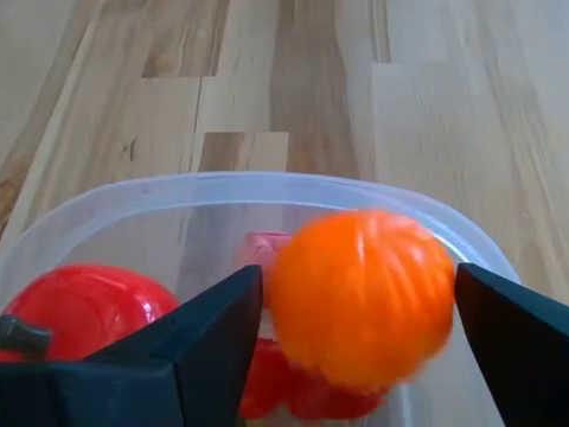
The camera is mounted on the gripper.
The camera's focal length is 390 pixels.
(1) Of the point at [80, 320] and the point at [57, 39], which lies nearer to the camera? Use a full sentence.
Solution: Between the point at [80, 320] and the point at [57, 39], the lens is nearest to the point at [80, 320].
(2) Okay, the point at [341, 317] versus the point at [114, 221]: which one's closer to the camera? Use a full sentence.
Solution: In the comparison between the point at [341, 317] and the point at [114, 221], the closer to the camera is the point at [341, 317].
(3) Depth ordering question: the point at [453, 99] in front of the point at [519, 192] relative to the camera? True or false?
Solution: false
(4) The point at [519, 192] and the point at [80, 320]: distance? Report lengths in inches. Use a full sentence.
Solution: Between the point at [519, 192] and the point at [80, 320], the distance is 7 inches.
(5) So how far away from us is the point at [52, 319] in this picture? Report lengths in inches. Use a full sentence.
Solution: The estimated depth of the point at [52, 319] from the camera is 4 inches.
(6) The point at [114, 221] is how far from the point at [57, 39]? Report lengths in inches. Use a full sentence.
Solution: The straight-line distance between the point at [57, 39] and the point at [114, 221] is 6 inches.
